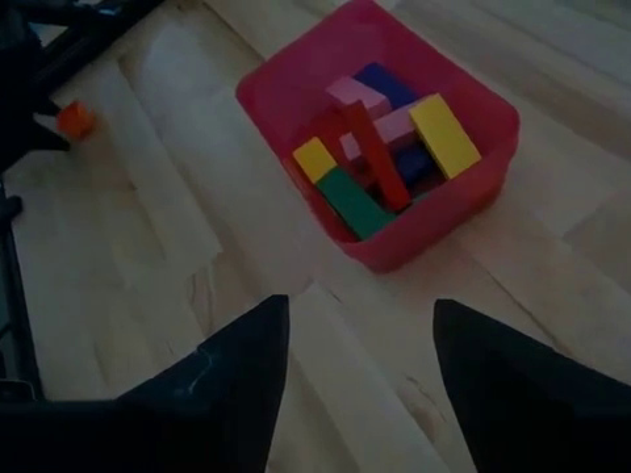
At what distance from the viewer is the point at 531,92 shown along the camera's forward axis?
1.022 feet

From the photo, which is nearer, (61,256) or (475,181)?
(475,181)

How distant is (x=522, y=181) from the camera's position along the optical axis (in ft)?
0.932

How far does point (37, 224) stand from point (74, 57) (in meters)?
0.252

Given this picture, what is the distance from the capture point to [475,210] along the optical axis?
280 mm

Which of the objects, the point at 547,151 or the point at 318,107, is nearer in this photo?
the point at 547,151

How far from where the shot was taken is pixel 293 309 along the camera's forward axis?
1.007ft

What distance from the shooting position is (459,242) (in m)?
0.282

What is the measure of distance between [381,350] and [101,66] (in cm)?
53.2

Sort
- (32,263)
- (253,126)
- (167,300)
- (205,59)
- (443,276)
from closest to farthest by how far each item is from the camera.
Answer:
1. (443,276)
2. (167,300)
3. (253,126)
4. (32,263)
5. (205,59)

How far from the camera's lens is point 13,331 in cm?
40.4

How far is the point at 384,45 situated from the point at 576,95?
0.477 feet

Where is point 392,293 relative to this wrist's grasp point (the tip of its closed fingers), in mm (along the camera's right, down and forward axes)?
(38, 19, 176)

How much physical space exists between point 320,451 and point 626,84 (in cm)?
31.7

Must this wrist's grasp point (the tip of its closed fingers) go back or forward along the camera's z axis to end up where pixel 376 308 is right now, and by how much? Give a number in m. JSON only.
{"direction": "forward", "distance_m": 0.175}

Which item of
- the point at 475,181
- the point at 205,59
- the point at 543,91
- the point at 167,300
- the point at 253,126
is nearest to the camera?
the point at 475,181

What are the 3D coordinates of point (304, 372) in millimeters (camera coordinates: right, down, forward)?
(-7, 91, 284)

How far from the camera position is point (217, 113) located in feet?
1.429

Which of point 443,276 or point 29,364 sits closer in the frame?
point 443,276

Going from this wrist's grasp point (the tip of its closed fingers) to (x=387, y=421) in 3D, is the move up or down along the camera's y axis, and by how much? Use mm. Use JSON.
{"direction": "down", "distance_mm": 90}

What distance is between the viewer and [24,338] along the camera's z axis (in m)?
0.397

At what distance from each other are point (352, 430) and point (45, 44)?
673 mm

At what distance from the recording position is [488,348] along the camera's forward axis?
0.252ft

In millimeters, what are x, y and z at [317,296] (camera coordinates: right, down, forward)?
(2, 43, 304)

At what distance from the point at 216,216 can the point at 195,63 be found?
21.8cm

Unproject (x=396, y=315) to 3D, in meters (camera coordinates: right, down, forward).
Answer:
(0.053, 0.052, 0.277)

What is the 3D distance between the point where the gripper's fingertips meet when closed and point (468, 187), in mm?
160
